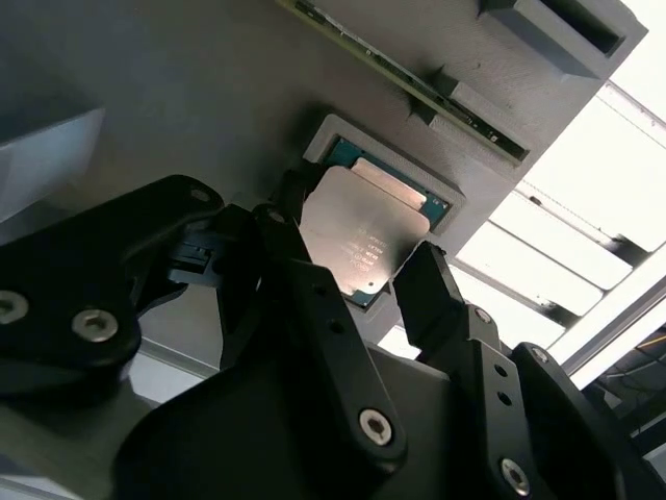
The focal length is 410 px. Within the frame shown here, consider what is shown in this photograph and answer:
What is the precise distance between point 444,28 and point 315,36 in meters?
0.041

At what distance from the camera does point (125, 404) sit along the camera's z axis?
0.203ft

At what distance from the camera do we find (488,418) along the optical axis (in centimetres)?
7.4

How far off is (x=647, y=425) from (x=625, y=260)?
1393 millimetres

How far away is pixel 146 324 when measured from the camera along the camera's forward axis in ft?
0.616

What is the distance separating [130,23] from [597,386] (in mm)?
1577

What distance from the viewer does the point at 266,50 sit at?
13.3cm

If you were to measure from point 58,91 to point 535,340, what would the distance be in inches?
8.83

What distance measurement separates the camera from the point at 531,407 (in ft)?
0.327

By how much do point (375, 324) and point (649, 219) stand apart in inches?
4.83

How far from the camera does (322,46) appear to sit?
133mm

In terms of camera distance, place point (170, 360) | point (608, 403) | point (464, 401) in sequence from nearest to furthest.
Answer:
point (464, 401) → point (170, 360) → point (608, 403)

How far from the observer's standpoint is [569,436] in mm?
89

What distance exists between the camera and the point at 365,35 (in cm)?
13.0

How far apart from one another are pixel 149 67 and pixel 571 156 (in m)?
0.156

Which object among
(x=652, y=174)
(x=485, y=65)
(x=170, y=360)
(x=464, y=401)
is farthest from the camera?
(x=170, y=360)

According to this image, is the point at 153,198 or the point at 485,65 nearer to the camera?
the point at 153,198

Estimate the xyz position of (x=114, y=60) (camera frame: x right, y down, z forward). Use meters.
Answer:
(-0.072, -0.062, 0.135)

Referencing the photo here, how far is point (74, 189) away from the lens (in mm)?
157

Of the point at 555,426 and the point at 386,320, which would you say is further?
the point at 386,320

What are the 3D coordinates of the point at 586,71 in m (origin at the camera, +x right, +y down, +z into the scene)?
(0.073, -0.050, 0.117)

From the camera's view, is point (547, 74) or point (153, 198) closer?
point (153, 198)

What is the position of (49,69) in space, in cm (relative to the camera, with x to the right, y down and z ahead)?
(-9.5, -6.0, 13.7)
